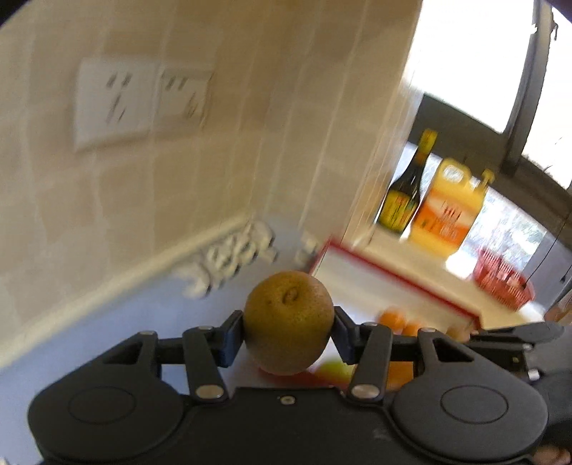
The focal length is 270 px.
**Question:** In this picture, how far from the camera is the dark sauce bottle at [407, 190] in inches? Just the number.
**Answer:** 22.7

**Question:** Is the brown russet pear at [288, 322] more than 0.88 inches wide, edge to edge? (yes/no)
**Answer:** yes

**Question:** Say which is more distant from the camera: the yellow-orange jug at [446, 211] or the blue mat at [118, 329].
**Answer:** yellow-orange jug

